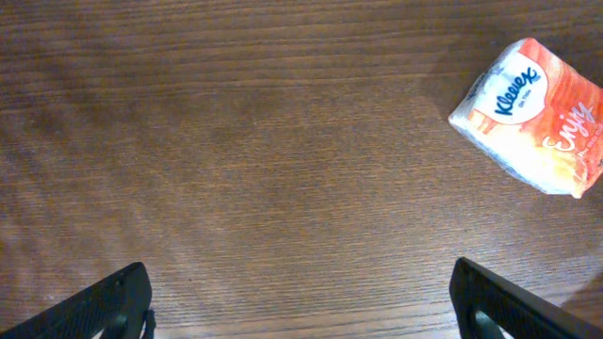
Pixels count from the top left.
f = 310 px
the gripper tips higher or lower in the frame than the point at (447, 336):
higher
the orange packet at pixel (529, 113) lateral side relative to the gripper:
right
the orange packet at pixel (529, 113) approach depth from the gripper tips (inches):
3.0
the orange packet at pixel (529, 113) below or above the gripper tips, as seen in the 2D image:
above
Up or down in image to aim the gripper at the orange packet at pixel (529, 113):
up
